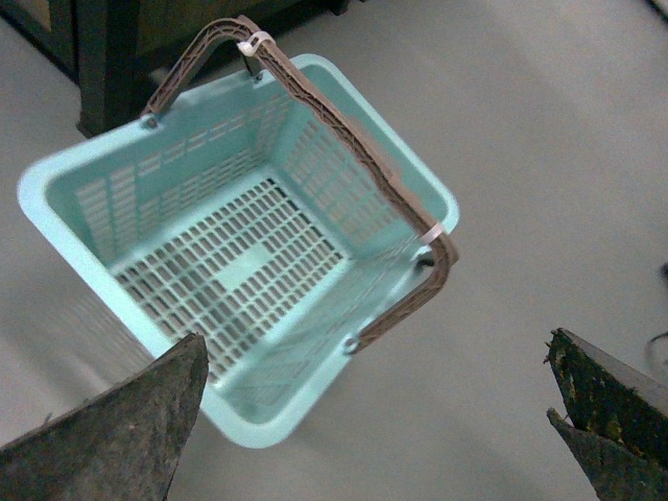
Prompt: Depth ordering question: point [146, 148] in front of point [69, 476] relative to the camera?
A) No
B) Yes
Response: A)

Prompt: Where along the depth axis is point [47, 195], counting from the camera?
A) 9 cm
B) 32 cm
C) 60 cm
D) 16 cm
Response: B)

Prompt: From the camera, how far is point [53, 355]?
A) 21 cm
B) 88 cm
C) 43 cm
Response: C)

